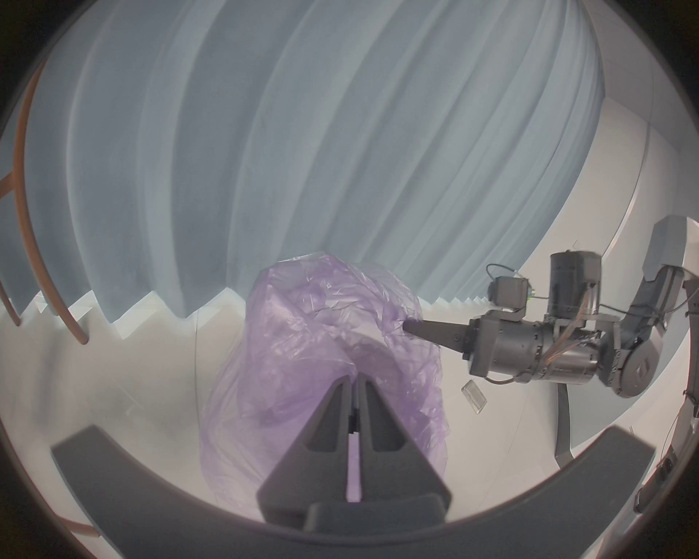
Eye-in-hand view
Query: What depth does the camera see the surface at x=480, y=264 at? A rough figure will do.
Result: 86 cm or so.
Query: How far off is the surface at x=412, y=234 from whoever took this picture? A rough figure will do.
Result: Its depth is about 53 cm.
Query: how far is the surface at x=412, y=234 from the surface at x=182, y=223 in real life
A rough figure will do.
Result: Close to 55 cm.
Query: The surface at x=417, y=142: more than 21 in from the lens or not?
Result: Nope
